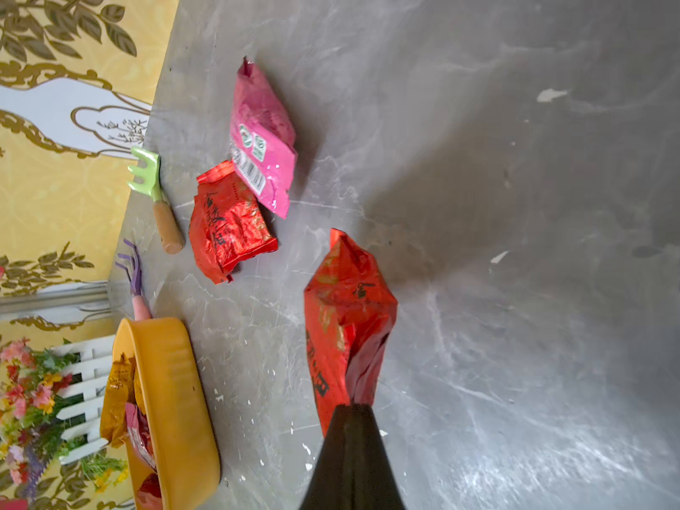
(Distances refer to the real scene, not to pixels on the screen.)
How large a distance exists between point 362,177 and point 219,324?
25.2 centimetres

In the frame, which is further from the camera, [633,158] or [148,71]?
[148,71]

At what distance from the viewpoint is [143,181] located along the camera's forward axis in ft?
1.555

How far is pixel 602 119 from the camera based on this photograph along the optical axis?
10.9cm

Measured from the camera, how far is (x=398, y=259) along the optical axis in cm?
17.4

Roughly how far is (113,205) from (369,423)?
75.9 cm

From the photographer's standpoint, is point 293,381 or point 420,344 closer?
point 420,344

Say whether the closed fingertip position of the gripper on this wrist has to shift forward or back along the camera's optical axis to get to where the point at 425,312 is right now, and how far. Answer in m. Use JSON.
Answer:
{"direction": "forward", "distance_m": 0.068}

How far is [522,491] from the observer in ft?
0.438

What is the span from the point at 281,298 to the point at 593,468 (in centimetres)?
21.6

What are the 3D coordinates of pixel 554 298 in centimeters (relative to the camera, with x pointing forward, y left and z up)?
(12.2, -9.4, -1.8)

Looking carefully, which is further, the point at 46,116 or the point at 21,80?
the point at 46,116

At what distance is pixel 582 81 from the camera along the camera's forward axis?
11.3 cm

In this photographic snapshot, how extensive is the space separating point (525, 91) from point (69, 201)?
77.2cm

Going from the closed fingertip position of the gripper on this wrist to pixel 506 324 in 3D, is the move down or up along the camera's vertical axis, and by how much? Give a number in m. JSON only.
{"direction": "up", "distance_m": 0.020}

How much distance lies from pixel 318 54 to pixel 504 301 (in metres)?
0.199

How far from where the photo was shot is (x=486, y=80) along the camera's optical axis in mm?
137

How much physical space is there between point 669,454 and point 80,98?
69.7cm

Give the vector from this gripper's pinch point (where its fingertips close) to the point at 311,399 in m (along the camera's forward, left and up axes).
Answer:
(0.140, 0.026, -0.059)

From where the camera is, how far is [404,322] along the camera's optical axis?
172 mm

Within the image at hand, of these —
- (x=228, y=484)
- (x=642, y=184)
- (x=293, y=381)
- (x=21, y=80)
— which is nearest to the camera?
(x=642, y=184)

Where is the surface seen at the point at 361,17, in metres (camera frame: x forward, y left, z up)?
(0.184, -0.014, 0.143)

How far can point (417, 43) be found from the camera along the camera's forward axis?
0.159 metres

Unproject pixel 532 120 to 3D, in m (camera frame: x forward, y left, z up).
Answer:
(0.125, -0.085, 0.055)

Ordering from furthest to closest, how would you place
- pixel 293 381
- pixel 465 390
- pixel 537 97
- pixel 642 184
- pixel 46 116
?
pixel 46 116, pixel 293 381, pixel 465 390, pixel 537 97, pixel 642 184

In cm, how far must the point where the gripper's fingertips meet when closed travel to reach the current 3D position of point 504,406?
9.0

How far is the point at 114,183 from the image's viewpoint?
0.595 meters
